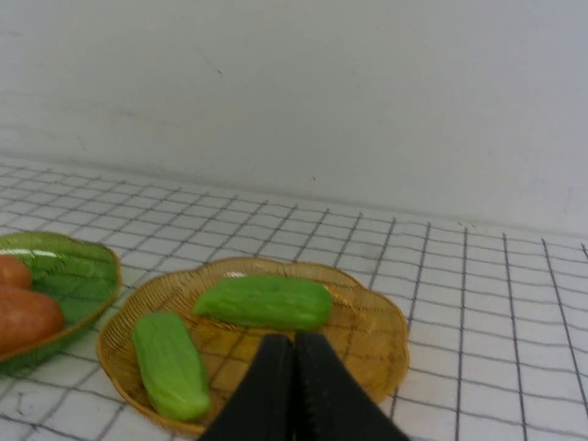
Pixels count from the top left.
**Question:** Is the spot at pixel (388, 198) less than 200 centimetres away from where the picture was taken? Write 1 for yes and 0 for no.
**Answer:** 1

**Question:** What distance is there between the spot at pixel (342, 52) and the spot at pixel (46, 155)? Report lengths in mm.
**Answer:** I'd say 541 millimetres.

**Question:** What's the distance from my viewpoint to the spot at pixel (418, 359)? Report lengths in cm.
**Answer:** The depth is 50 centimetres.

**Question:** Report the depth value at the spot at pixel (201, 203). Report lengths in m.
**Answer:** Around 0.83 metres.

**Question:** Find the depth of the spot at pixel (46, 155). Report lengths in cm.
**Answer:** Somewhere near 94 centimetres.

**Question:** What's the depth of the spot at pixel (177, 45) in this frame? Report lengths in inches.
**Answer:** Roughly 31 inches from the viewpoint.

